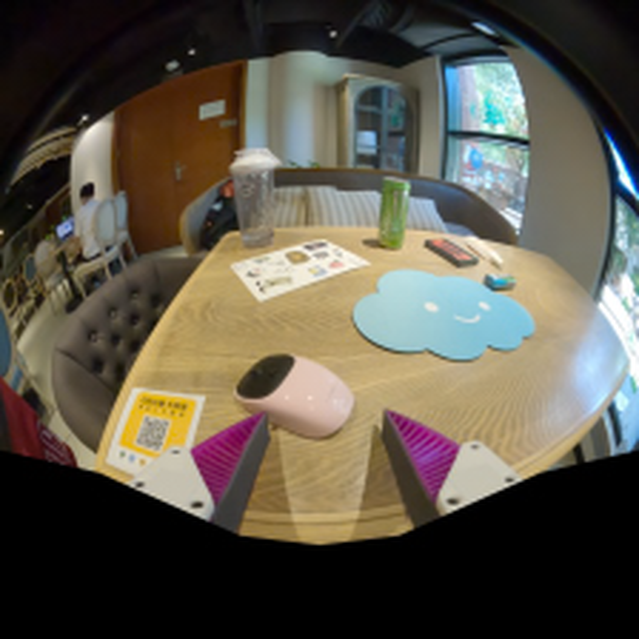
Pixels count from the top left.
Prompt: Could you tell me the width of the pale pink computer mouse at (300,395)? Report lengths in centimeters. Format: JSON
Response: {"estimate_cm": 5.8}

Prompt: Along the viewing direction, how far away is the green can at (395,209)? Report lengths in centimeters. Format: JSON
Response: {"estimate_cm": 45.2}

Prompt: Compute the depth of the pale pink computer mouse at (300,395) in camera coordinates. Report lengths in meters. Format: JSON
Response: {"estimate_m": 0.190}

